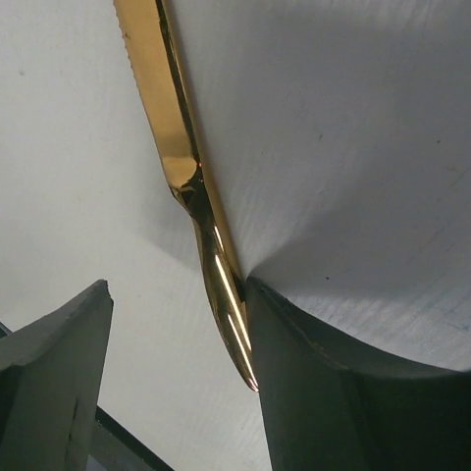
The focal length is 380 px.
Which side of the fingers is the gold utensil at (143, 19) on, and how far over, in cm?
left 1.0

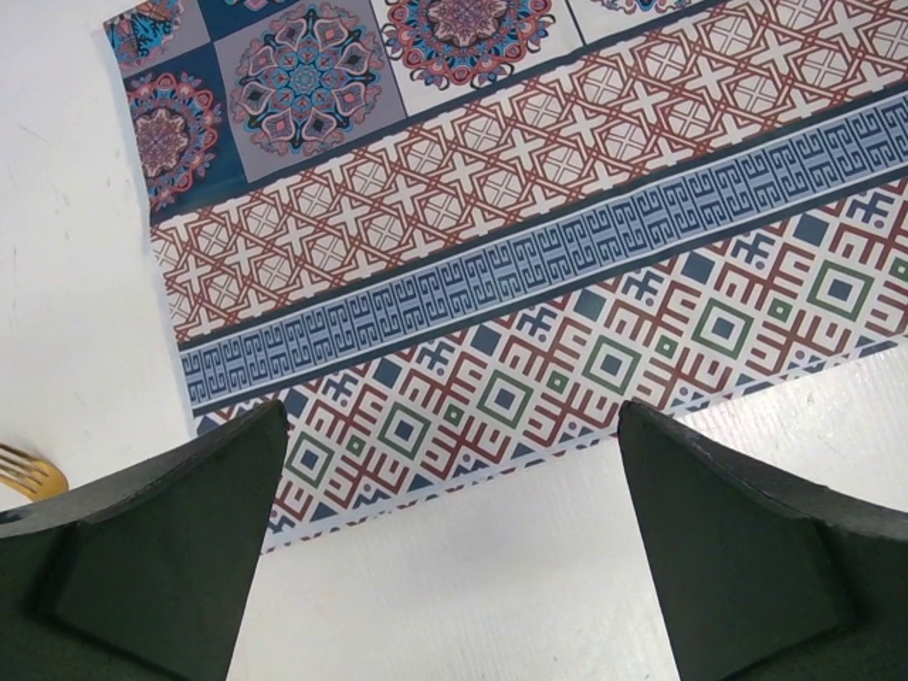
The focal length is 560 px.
Which side of the fingers is the patterned placemat at (660, 219) on, and how far over, in cm?
right 11.5

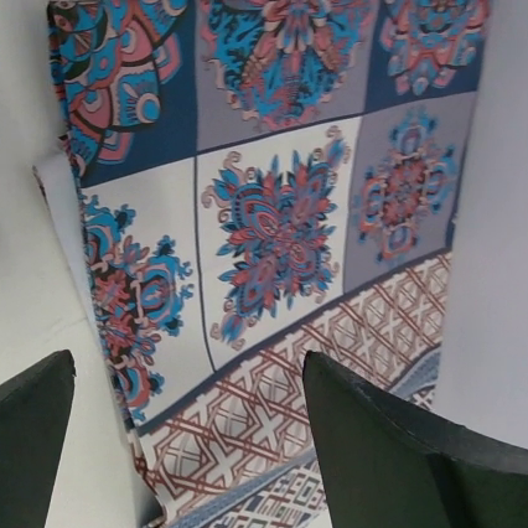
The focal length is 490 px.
Which side of the fingers is the cloth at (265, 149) on, and how far over, in cm?
right 3.7

